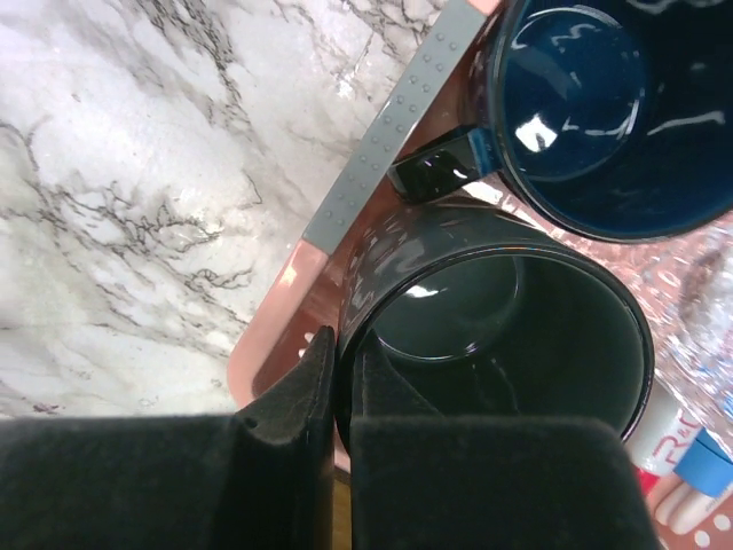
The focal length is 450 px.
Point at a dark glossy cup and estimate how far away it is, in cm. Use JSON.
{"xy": [599, 100], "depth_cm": 18.9}
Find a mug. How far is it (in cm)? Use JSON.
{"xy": [495, 320], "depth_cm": 19.6}
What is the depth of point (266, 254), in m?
0.225
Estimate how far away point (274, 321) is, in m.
0.145
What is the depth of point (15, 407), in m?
0.254
